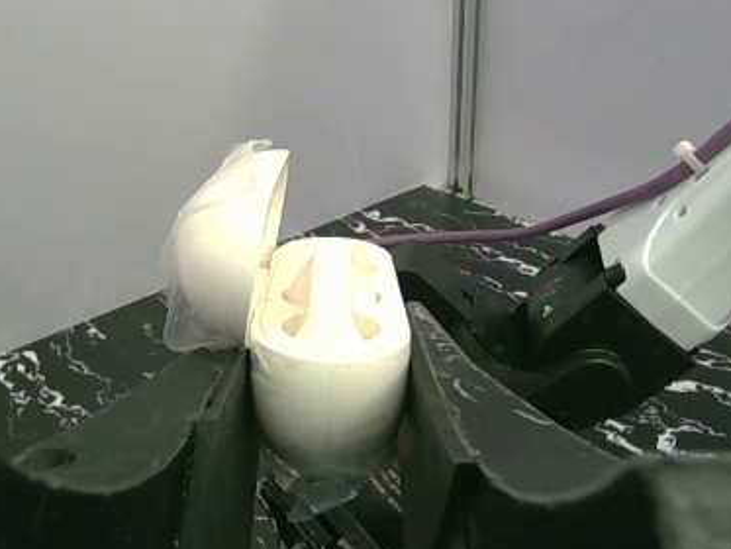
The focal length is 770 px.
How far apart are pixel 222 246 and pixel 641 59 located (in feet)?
2.788

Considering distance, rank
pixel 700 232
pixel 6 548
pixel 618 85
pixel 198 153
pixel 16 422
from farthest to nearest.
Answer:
1. pixel 618 85
2. pixel 198 153
3. pixel 16 422
4. pixel 700 232
5. pixel 6 548

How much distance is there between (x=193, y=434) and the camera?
0.084 metres

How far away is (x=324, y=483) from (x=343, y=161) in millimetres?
862

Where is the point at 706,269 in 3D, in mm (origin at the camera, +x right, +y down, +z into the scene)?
(145, -3, 330)

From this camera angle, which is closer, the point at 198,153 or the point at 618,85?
the point at 198,153

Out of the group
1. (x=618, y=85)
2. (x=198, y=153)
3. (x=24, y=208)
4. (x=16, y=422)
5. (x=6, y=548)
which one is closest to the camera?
(x=6, y=548)

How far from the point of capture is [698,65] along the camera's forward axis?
0.813 m

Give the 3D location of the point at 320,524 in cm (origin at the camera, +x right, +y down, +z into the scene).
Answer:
(-2.3, 12.7, 39.8)

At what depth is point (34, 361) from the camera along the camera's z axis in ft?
2.351

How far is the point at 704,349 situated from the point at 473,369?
681 mm

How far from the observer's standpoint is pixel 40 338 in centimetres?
75.3

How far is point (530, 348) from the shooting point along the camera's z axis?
367 mm

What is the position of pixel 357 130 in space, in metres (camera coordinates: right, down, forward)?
(-0.011, -0.183, 0.957)

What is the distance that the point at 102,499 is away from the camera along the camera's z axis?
4.3cm

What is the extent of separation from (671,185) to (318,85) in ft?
1.971

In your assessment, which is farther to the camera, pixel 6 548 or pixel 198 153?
pixel 198 153

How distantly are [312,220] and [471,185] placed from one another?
0.272 meters

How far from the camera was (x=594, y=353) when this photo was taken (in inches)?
13.67

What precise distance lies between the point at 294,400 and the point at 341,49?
2.731ft

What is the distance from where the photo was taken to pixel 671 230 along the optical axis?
1.090 feet

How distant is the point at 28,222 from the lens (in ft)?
2.302

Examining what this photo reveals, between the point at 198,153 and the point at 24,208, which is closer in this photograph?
the point at 24,208
